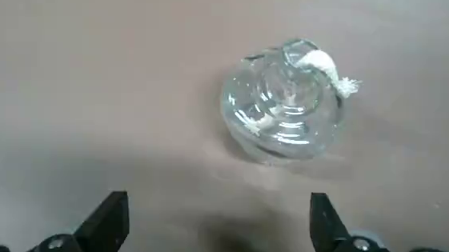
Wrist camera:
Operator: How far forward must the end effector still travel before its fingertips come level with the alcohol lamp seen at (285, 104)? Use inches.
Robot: 2.2 inches.
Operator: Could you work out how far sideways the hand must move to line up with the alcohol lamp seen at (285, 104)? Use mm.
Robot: Right by 39 millimetres.
